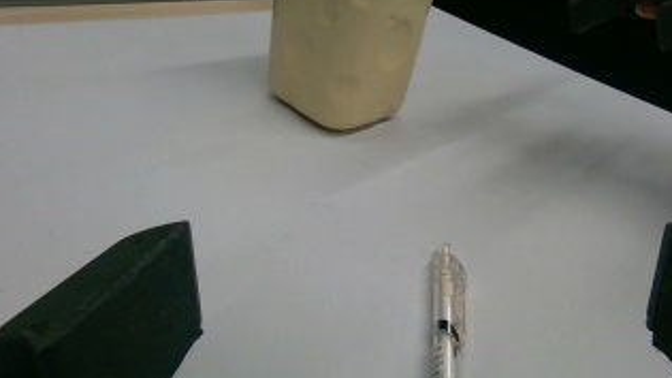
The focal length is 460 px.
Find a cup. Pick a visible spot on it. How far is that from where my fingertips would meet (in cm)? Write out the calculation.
Where the fingertips would meet: at (421, 238), depth ~ 11.4 cm
Cup: at (353, 7), depth ~ 26.7 cm
Ahead = object depth - fingertip depth = 26.7 - 11.4 = 15.3 cm
Right of the fingertips ~ -2.6 cm
Down from the fingertips ~ -12.3 cm
Distance = sqrt(ahead**2 + right**2 + down**2) = sqrt(15.3**2 + (-2.6)**2 + (-12.3)**2) = 19.8 cm
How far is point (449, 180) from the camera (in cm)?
30.9
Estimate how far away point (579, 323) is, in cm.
23.2
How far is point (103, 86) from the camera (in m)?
0.302
